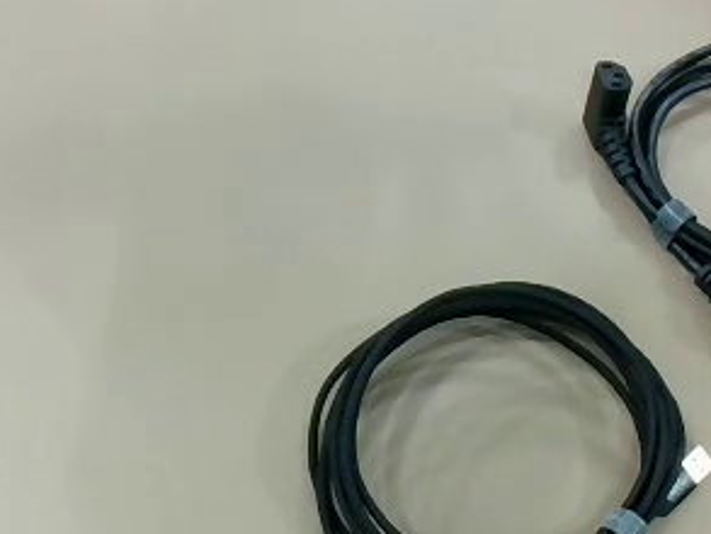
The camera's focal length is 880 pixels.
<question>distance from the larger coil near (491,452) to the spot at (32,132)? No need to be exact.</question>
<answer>30 centimetres</answer>
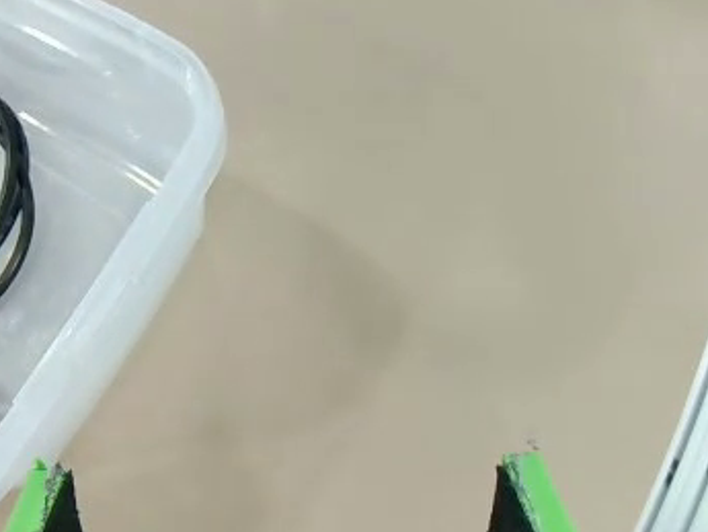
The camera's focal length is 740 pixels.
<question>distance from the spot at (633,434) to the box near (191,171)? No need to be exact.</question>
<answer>25 centimetres</answer>
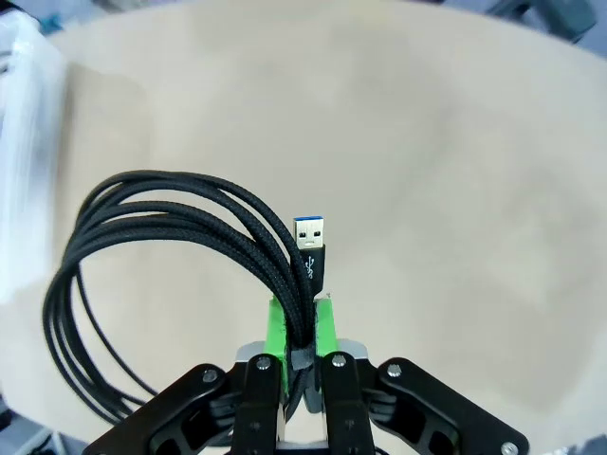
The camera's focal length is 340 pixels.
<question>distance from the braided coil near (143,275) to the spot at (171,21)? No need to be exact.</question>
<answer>30 centimetres</answer>
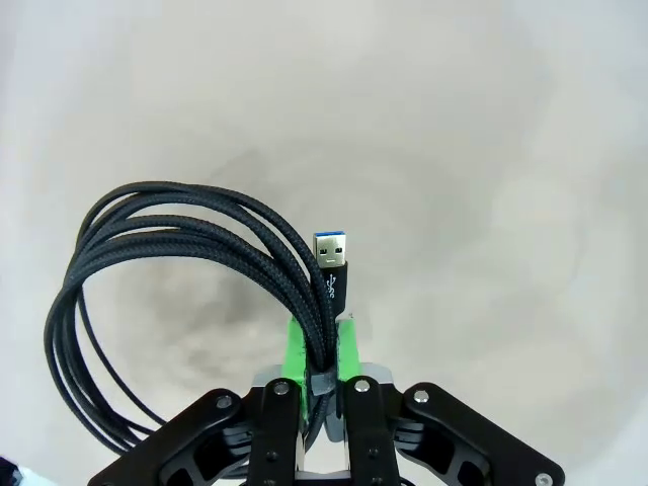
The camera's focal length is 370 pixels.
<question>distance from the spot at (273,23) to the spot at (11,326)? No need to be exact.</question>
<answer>29 centimetres</answer>
